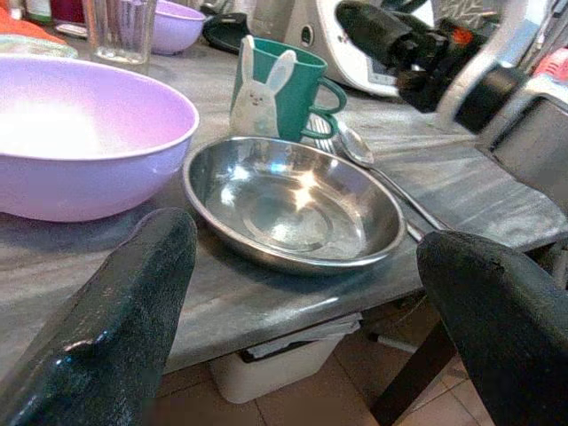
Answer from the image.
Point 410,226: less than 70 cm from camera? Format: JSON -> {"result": true}
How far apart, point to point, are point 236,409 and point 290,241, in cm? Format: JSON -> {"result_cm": 76.2}
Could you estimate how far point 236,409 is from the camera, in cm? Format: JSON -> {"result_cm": 84.4}
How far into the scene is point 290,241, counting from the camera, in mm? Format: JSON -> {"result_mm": 237}
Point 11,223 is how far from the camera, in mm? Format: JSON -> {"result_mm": 190}
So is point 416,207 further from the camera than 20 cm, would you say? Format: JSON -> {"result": true}
